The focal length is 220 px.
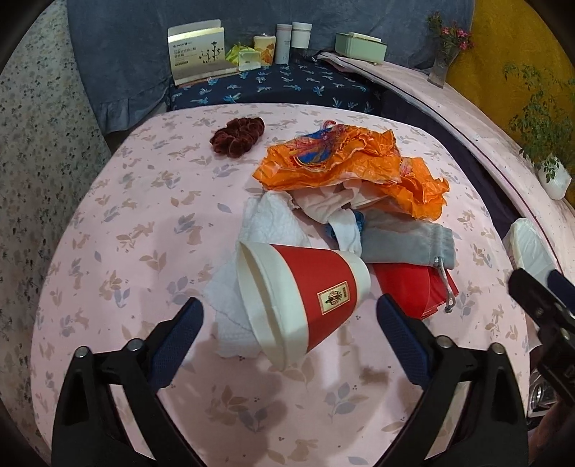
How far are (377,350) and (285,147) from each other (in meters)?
0.212

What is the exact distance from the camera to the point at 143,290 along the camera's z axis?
0.170 meters

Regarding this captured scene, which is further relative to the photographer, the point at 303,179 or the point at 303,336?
the point at 303,179

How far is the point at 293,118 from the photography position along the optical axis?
34.9 centimetres

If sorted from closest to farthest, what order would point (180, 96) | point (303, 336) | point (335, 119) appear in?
point (303, 336) < point (335, 119) < point (180, 96)

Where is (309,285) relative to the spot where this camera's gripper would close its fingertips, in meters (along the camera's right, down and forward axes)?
(0.013, -0.003, 0.000)

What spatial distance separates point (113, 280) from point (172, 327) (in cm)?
16.4

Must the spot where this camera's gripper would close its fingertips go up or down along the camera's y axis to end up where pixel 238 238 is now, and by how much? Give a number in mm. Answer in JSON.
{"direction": "up", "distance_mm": 30}

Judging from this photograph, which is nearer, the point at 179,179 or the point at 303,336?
the point at 303,336

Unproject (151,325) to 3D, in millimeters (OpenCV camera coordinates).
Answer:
(-119, 80, 153)

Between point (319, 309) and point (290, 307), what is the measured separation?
2.1 centimetres

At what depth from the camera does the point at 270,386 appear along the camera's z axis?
138 millimetres

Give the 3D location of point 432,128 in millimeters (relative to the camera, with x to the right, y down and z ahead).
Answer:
(488, -355, 570)

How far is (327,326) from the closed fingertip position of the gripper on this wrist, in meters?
0.038

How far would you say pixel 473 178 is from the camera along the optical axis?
1.618ft

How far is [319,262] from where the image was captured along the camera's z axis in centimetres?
14.6

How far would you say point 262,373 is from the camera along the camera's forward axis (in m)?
0.143

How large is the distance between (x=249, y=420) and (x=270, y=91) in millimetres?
657

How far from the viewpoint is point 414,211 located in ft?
0.531

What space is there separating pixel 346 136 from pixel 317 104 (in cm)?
56.4

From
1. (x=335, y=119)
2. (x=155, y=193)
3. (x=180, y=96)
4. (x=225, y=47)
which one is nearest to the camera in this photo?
(x=155, y=193)

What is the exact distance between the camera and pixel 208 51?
0.569m

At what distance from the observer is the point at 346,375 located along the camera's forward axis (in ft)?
0.473

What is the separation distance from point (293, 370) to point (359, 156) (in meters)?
0.170

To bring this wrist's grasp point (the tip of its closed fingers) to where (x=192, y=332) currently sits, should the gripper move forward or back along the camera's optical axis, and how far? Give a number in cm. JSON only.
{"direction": "back", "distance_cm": 4.0}

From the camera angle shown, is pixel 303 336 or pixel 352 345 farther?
pixel 352 345

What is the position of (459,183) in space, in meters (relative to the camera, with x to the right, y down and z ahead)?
(0.298, -0.087, 0.292)
